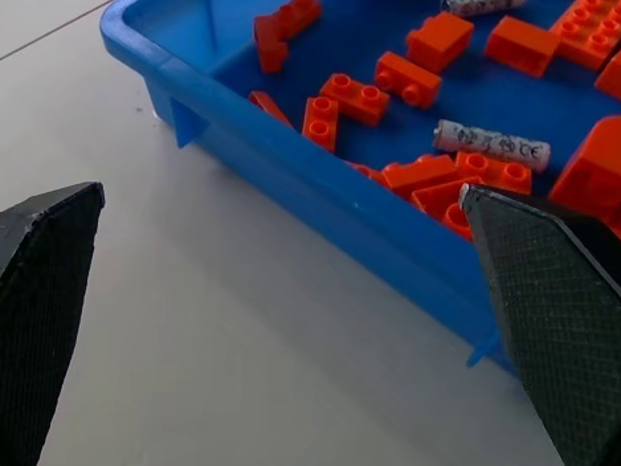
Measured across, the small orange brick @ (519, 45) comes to 3.0 cm.
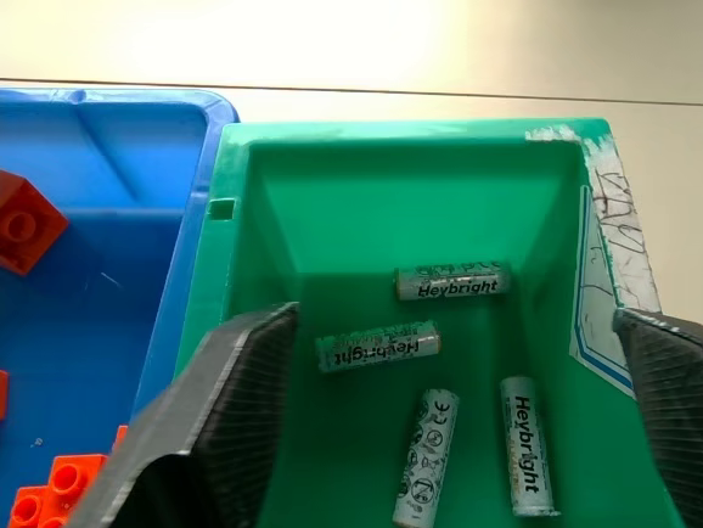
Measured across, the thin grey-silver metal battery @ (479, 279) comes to 1.4 cm.
